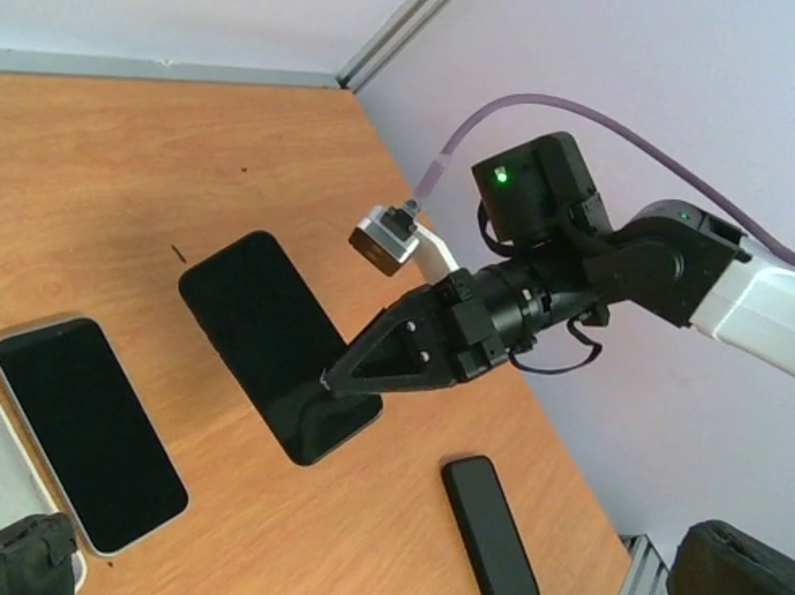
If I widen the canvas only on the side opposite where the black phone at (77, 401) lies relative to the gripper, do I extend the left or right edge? right
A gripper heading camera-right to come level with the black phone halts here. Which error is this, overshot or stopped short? overshot
